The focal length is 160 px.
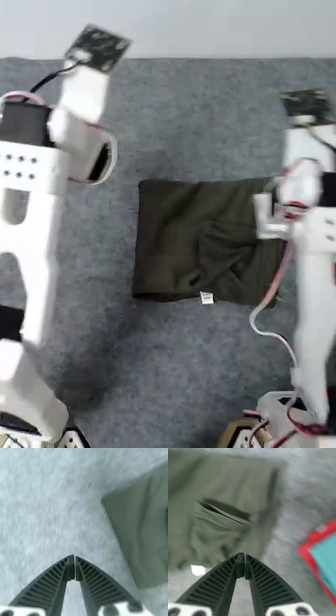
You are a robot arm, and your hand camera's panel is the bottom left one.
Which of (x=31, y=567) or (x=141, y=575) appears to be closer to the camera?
(x=141, y=575)

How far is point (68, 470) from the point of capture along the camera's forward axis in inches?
10.33

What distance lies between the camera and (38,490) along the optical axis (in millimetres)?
266

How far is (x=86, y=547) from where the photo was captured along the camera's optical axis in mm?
260

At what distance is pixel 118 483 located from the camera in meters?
0.255

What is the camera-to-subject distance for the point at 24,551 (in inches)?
10.57

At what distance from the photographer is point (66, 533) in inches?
10.35

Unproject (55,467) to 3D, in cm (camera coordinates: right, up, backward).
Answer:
(-4.7, 10.7, -26.4)

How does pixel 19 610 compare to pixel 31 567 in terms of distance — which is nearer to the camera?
pixel 19 610

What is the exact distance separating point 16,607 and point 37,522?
0.204m

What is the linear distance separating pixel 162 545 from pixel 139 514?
0.195 ft

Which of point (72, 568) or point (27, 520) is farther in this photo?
point (27, 520)

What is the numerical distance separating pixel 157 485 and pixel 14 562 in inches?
10.43

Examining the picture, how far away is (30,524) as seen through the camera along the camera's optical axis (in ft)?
0.877

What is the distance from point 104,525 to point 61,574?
164 millimetres

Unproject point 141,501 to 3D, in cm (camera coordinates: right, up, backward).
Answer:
(9.2, 4.9, -25.2)

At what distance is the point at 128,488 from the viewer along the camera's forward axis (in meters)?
0.254

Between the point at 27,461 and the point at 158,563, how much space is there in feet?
0.873

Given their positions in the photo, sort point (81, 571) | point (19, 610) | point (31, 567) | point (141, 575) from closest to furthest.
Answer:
point (19, 610)
point (81, 571)
point (141, 575)
point (31, 567)

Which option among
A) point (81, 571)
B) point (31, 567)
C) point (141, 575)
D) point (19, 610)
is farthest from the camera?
point (31, 567)

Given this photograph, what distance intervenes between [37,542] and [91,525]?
95 millimetres

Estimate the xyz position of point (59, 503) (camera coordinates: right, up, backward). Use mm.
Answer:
(-42, 47, -263)

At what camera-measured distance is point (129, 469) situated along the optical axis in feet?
0.832
